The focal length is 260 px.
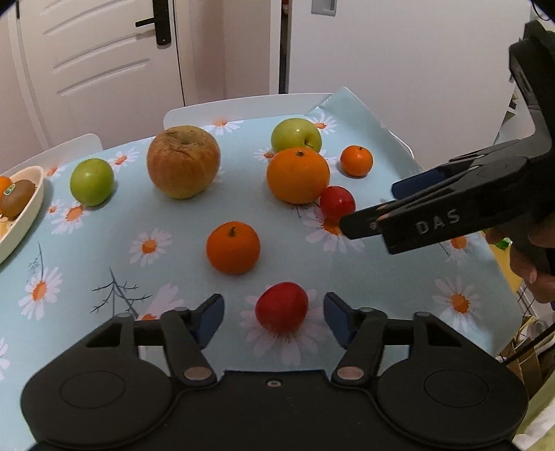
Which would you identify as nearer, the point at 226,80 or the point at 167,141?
the point at 167,141

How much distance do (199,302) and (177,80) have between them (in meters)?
1.17

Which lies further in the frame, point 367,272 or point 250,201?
point 250,201

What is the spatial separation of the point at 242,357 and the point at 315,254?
0.10 metres

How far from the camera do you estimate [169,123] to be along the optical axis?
1.074 ft

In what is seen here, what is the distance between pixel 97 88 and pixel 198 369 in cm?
132.2

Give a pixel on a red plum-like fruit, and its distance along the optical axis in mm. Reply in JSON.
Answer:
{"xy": [281, 305], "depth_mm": 137}

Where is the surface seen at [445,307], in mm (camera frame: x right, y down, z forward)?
(137, 54, 170)

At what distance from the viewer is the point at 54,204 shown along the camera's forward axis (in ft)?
0.80

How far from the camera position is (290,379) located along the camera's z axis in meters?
0.06

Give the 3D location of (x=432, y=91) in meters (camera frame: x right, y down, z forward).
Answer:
(0.396, -0.374, 0.485)

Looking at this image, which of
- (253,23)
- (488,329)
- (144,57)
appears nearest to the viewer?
(488,329)

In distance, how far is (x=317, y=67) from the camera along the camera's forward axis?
389 millimetres

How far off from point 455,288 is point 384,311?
0.254 feet

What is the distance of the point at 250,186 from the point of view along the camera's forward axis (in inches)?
10.17

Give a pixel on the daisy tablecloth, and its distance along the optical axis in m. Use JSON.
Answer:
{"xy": [399, 278], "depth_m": 0.190}

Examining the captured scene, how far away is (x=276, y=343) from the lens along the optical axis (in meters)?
0.16

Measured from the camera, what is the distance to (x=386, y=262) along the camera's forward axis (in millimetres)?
201

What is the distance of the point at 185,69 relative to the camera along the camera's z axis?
3.037 ft
